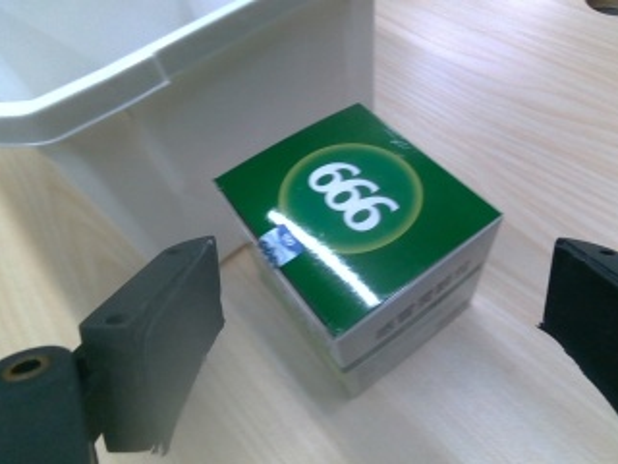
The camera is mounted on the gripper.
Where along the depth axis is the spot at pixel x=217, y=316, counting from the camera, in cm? 10.1 cm
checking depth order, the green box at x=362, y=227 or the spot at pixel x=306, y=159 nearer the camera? the green box at x=362, y=227
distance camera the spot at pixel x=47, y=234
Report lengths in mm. 276 mm
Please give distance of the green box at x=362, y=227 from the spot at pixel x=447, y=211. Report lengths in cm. 3.1 cm
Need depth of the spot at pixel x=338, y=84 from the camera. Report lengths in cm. 21.0 cm
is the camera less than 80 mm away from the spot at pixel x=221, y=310 no
